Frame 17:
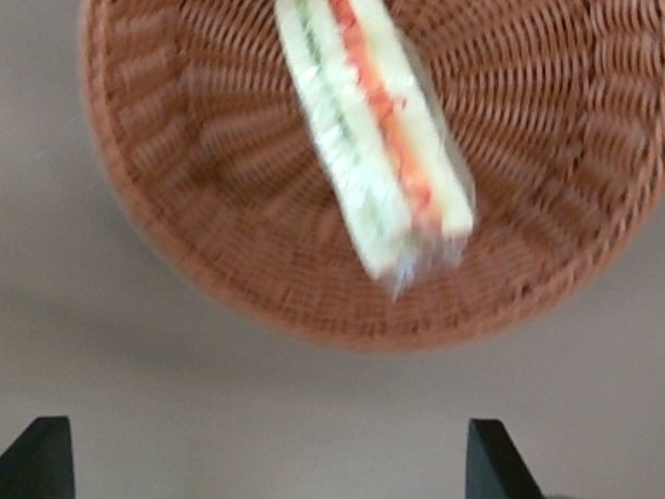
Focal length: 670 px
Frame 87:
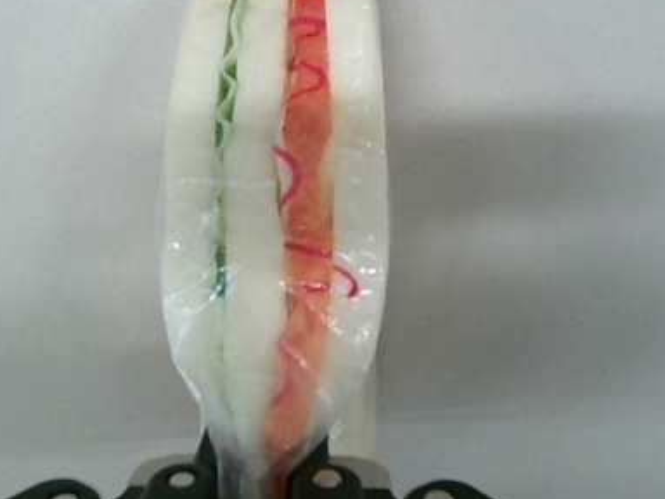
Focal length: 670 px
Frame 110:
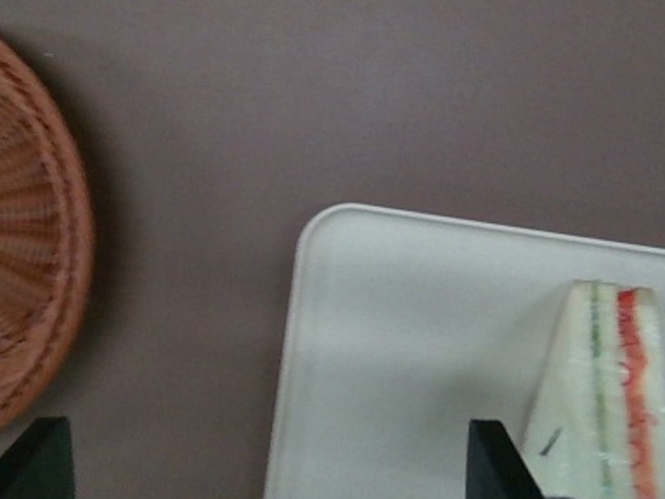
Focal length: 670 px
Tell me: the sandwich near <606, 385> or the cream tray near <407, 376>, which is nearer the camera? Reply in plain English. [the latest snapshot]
The sandwich.
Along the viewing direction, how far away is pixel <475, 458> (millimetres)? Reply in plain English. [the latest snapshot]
Looks like 140 millimetres.
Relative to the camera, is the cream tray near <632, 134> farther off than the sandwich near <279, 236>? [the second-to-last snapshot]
Yes
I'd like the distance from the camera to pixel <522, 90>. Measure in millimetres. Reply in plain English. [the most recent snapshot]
That's 399 millimetres.
